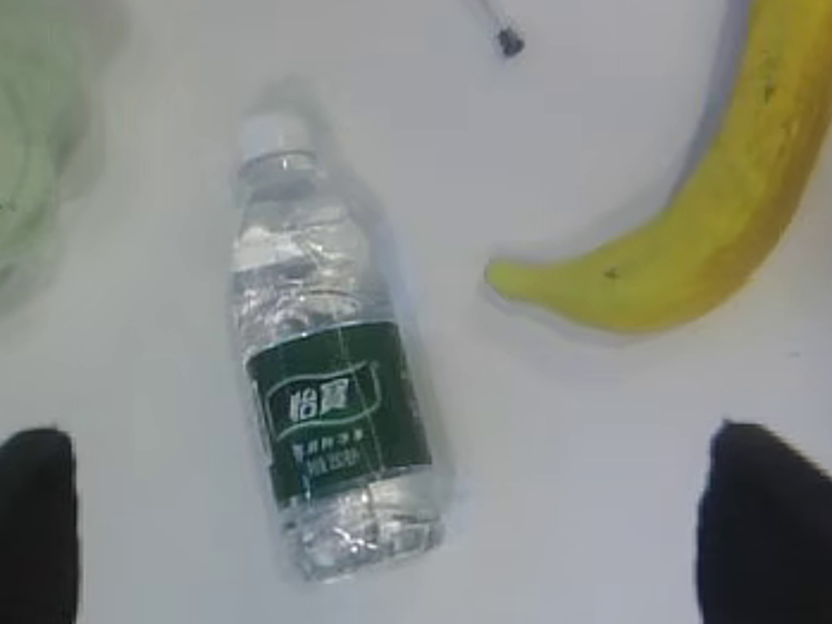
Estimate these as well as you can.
Prompt: How much more forward travel do the fingers need to be level with the bottle (centimeters)? Digits only.
Response: 28.0

Prompt: fingertips to the banana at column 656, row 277 under 20 centimetres? (yes/no)
Response: No

Prompt: Find the left/right offset of the bottle relative to the tips of the gripper. In centimeters, please. Digits only. Positive means left.
Response: 2.1

